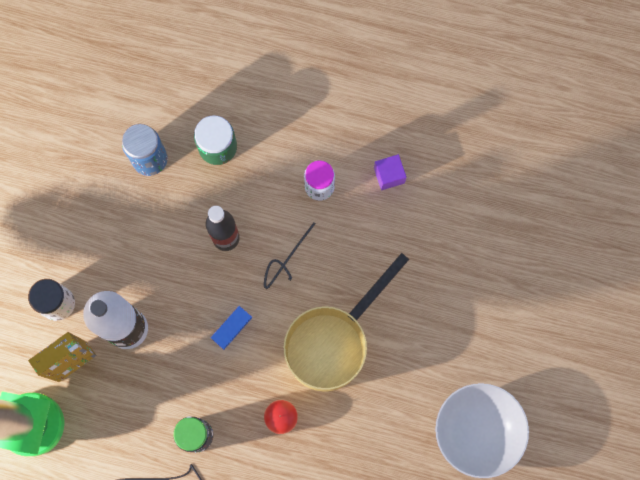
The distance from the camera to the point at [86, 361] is 225 centimetres.
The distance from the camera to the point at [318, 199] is 232 centimetres.
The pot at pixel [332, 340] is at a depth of 227 centimetres.
